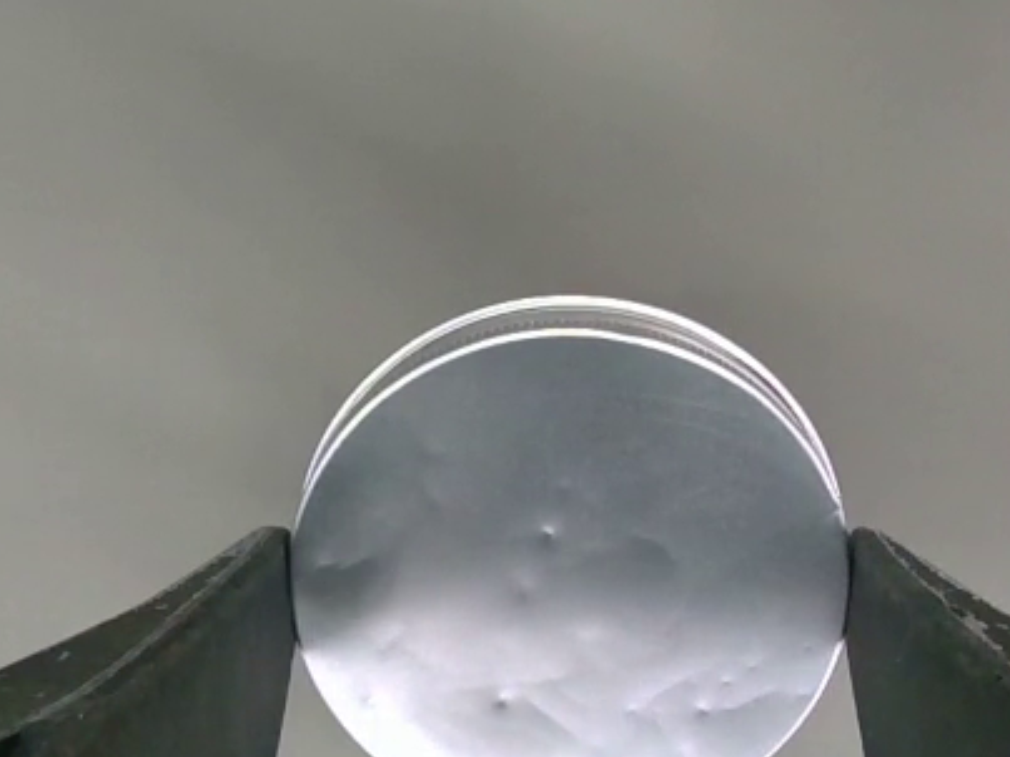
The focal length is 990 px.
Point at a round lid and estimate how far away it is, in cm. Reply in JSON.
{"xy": [570, 545], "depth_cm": 13.7}
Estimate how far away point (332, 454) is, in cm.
13.3
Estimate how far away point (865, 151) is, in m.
0.191
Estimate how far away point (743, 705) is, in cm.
14.6
